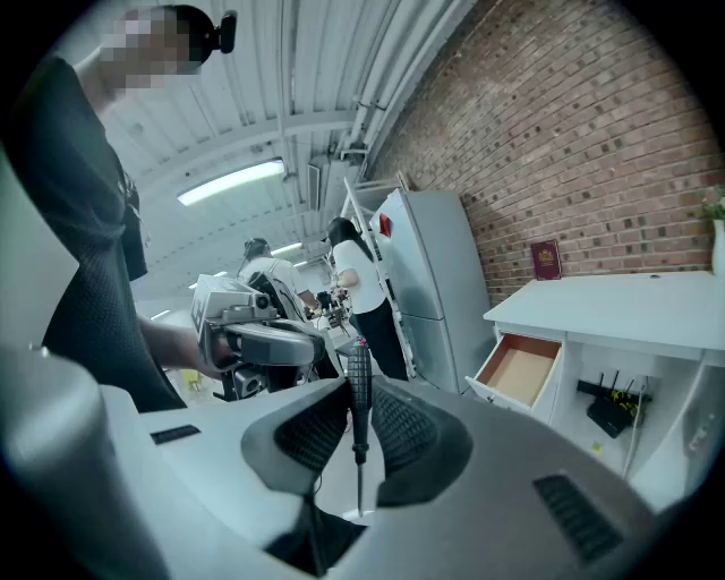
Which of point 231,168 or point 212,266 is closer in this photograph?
point 231,168

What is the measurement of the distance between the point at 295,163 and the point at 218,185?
3.592 feet

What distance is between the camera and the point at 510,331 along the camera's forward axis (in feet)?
1.999

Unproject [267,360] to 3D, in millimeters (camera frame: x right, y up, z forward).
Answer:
(-87, -64, 145)

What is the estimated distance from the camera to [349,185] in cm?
139.9

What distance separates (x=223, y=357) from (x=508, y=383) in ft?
3.125

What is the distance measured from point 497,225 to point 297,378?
1385 millimetres

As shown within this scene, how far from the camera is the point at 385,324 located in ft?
3.903

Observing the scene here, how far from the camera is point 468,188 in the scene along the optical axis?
103.6 cm

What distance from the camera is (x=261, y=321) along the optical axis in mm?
206

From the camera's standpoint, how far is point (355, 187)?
1479 millimetres

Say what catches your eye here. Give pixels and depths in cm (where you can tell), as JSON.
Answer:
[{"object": "black router", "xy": [612, 406]}, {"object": "drawer", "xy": [518, 370]}, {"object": "screwdriver", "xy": [357, 392], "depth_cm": 10.6}]

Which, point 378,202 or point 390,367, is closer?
point 390,367

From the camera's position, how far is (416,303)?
1.184 meters

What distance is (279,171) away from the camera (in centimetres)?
155.2

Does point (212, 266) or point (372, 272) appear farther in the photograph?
point (212, 266)

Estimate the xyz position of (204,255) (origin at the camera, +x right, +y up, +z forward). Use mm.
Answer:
(-3520, 847, 3067)

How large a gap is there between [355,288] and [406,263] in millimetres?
388
